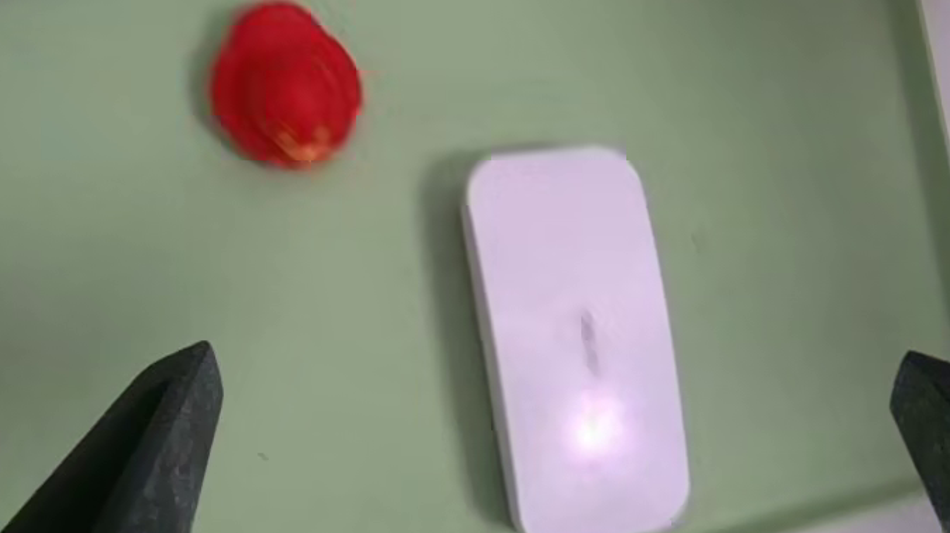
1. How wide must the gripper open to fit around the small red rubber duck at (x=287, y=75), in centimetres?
4.8 cm
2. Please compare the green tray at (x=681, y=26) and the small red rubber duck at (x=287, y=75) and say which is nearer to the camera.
the small red rubber duck
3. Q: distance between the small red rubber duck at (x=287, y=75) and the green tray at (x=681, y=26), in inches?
6.2 in
